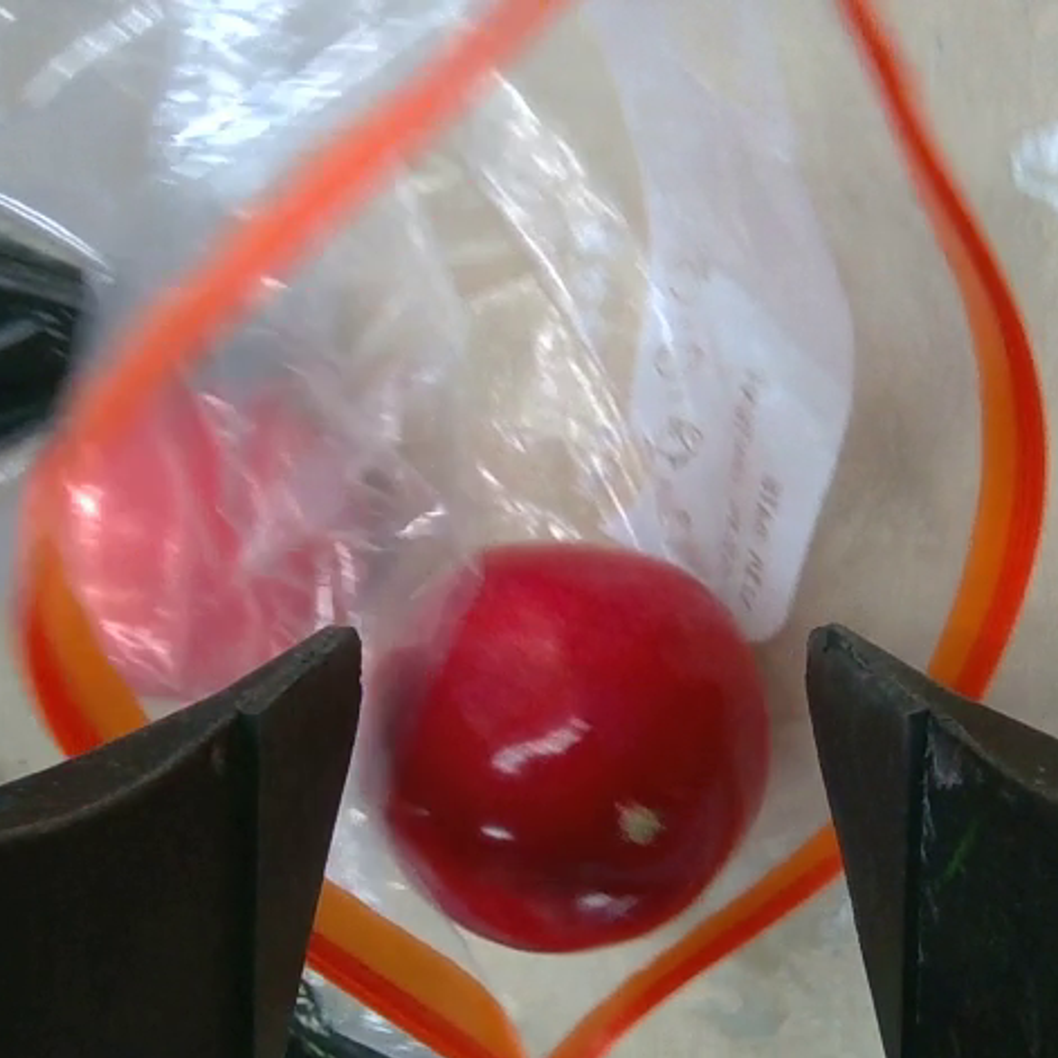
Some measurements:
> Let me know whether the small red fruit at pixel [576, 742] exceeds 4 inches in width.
no
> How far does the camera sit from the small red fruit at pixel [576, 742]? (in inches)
5 inches
